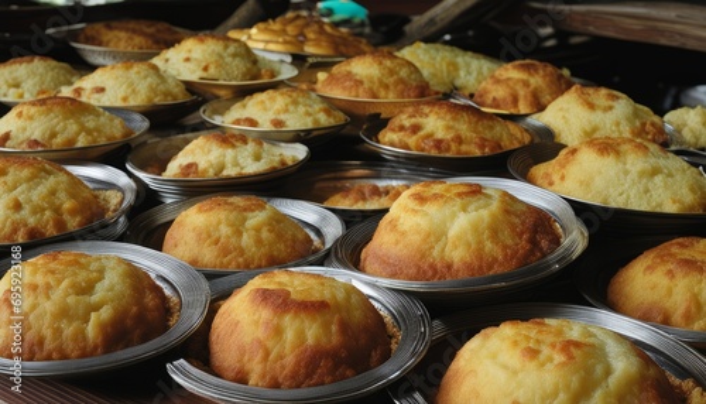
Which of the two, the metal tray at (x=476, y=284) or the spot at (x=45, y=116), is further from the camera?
Seen from the camera, of the metal tray at (x=476, y=284) and the spot at (x=45, y=116) the further one is the spot at (x=45, y=116).
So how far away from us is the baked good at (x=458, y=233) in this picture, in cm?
Judging by eye, the baked good at (x=458, y=233) is 91 centimeters from the camera.
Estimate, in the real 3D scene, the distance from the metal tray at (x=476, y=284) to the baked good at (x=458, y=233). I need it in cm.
Straight-line distance, the metal tray at (x=476, y=284) to the baked good at (x=458, y=233): 7 centimeters.
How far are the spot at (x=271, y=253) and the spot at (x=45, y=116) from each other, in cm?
The segment joining the spot at (x=271, y=253) and the spot at (x=45, y=116) has a length of 36 centimeters.
